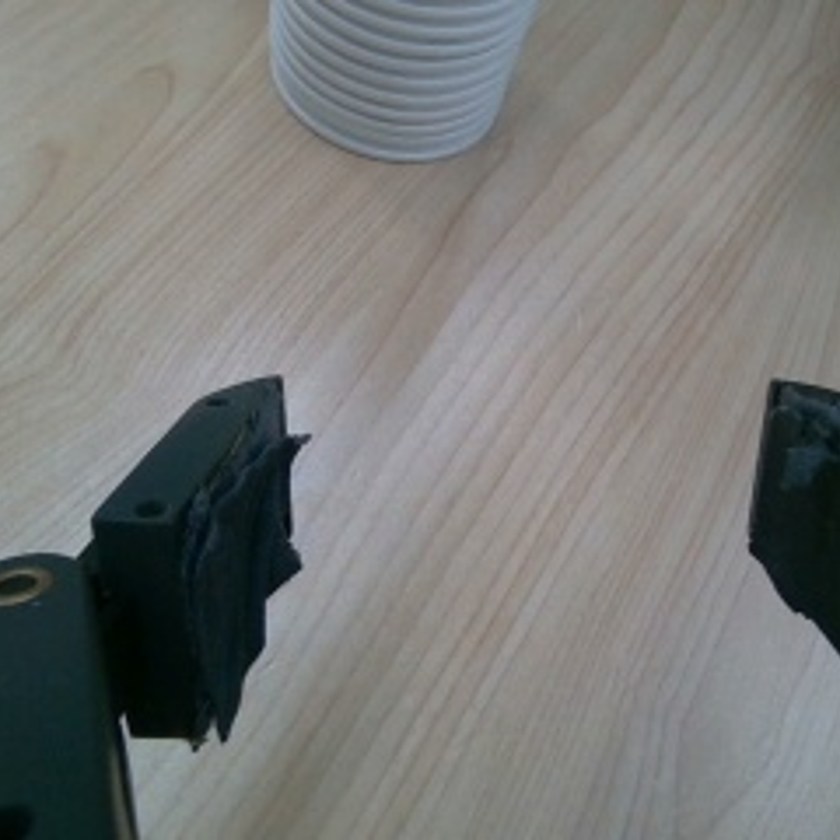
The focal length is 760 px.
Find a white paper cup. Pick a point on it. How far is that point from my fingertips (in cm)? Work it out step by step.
Where the fingertips would meet: pixel (512, 470), depth ≈ 11.4 cm
White paper cup: pixel (393, 68), depth ≈ 19.4 cm
Forward = object depth - fingertip depth = 19.4 - 11.4 = 8.0 cm
Right of the fingertips ≈ -2.3 cm
Down from the fingertips ≈ -9.8 cm
Straight-line distance = √(forward² + right² + down²) = √(8.0² + (-2.3)² + (-9.8)²) = 12.9 cm
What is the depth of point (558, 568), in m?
0.181
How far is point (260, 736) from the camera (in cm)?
15.3
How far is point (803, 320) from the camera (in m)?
0.230
